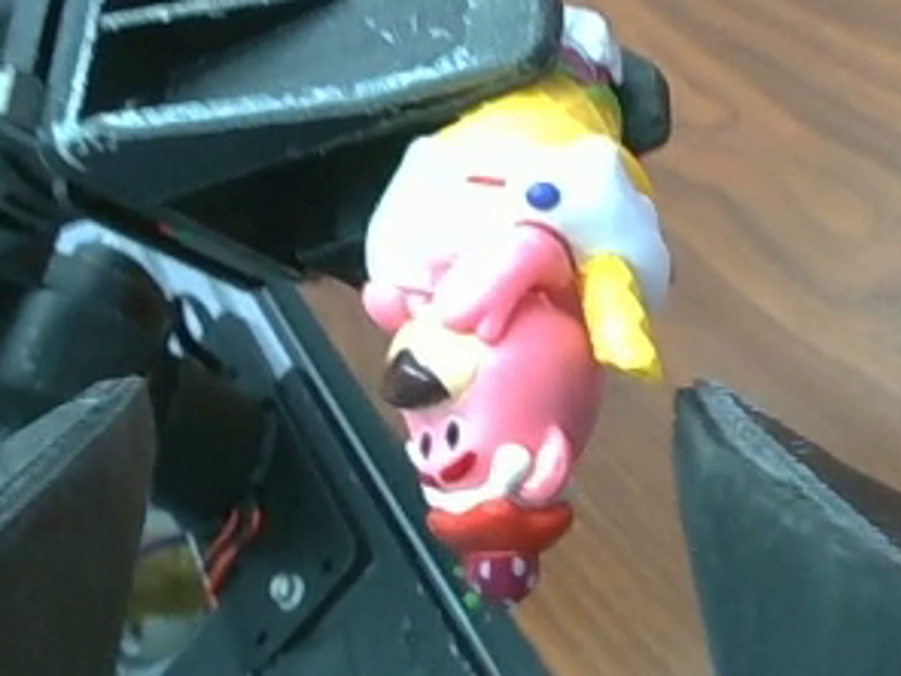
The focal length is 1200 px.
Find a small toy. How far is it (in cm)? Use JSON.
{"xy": [518, 257], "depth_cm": 14.0}
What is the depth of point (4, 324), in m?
0.435
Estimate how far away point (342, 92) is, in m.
0.175
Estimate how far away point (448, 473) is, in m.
0.139
